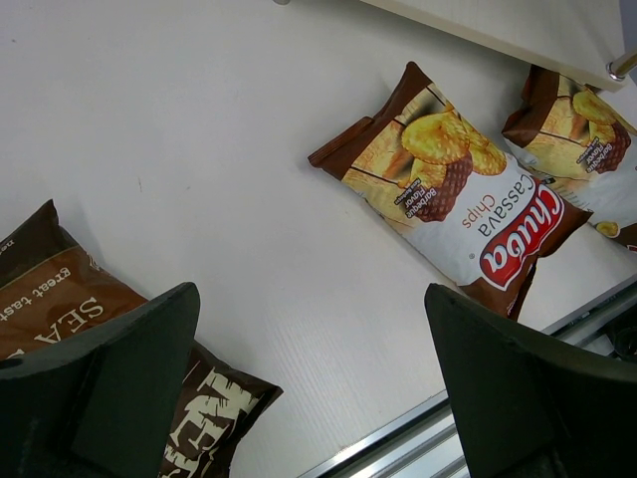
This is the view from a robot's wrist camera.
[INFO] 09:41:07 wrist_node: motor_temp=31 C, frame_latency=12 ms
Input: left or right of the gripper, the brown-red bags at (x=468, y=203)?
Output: right
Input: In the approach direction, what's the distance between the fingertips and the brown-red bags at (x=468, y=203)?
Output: 0.202m
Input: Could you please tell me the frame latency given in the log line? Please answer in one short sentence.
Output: The frame latency is 12 ms.
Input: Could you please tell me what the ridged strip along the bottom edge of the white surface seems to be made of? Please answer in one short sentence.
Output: It seems to be made of metal.
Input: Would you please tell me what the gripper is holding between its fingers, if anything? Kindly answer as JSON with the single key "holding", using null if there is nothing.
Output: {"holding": null}
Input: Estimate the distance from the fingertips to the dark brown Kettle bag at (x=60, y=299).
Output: 0.245m
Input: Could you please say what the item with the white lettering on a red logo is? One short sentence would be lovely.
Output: It is a bag of Chuba cassava chips.
